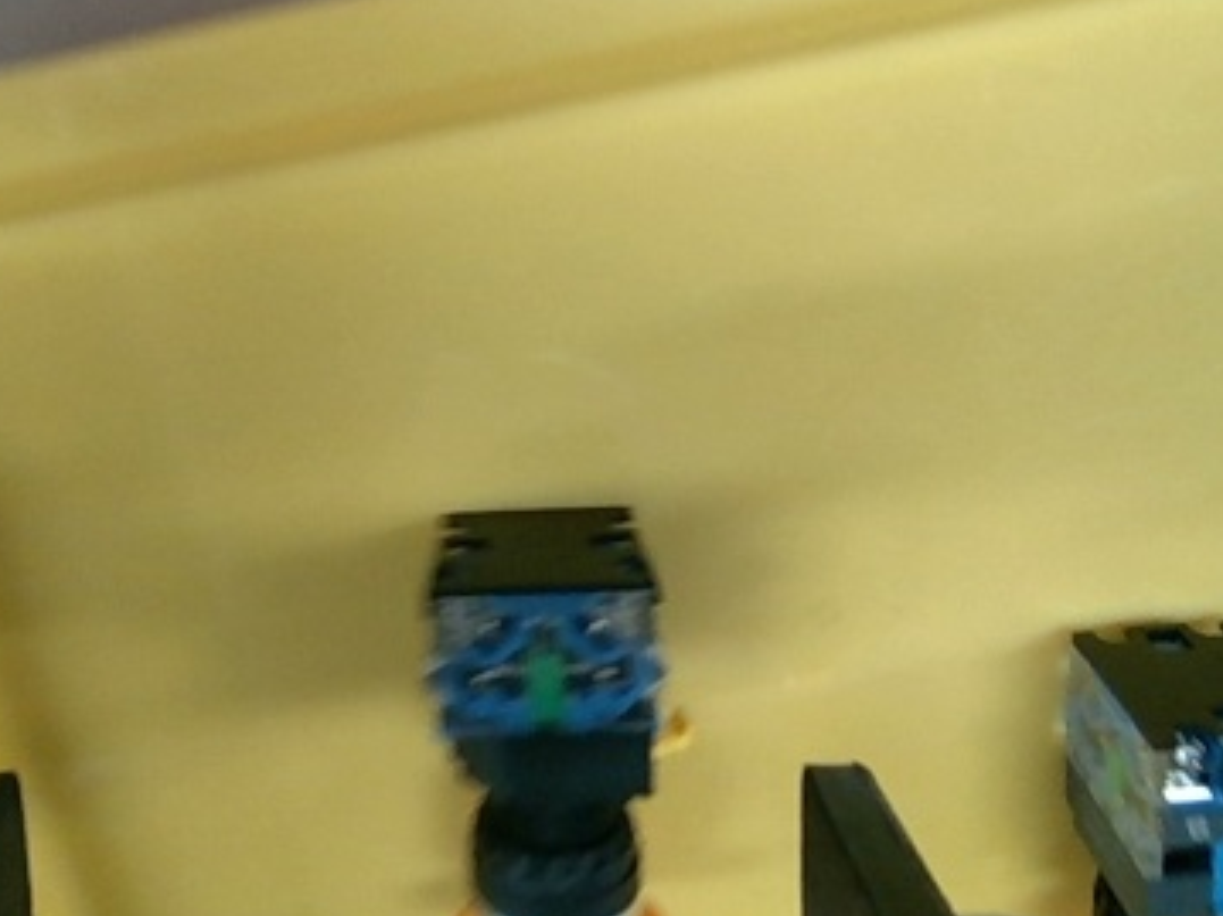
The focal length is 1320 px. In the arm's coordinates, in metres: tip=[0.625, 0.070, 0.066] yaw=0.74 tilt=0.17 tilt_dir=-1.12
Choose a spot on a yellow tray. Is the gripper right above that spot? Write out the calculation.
Yellow tray: at (260, 80)
Going straight down, the gripper lands at: (440, 636)
Gap right in the image ≈ -0.022 m
Gap up in the image ≈ 0.084 m
Image right, in the arm's axes = (cos(yaw), sin(yaw)) = (cos(0.74), sin(0.74)) = (0.738, 0.674)
Image up, in the arm's axes = (-sin(yaw), cos(yaw)) = (-0.674, 0.738)
Move = gap right * image right + gap up * image up = -0.022 * (0.738, 0.674) + 0.084 * (-0.674, 0.738) = (-0.073, 0.047) m
Target = tip + move = (0.625, 0.070) + (-0.073, 0.047) = (0.552, 0.117) m
Length of the move = sqrt((-0.073)^2 + 0.047^2) = 0.087 m
Lined up (within 0.02 m)? 0.087 >= 0.02, so no
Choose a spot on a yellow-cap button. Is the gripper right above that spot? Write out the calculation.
Yellow-cap button: at (550, 740)
Going straight down, the gripper lands at: (440, 636)
Gap right in the image ≈ 0.016 m
Gap up in the image ≈ -0.016 m
Image right, in the arm's axes = (cos(yaw), sin(yaw)) = (cos(0.74), sin(0.74)) = (0.738, 0.674)
Image up, in the arm's axes = (-sin(yaw), cos(yaw)) = (-0.674, 0.738)
Move = gap right * image right + gap up * image up = 0.016 * (0.738, 0.674) + (-0.016) * (-0.674, 0.738) = (0.023, -0.001) m
Target = tip + move = (0.625, 0.070) + (0.023, -0.001) = (0.648, 0.069) m
Length of the move = sqrt(0.023^2 + (-0.001)^2) = 0.023 m
Lined up (within 0.02 m)? 0.023 >= 0.02, so no
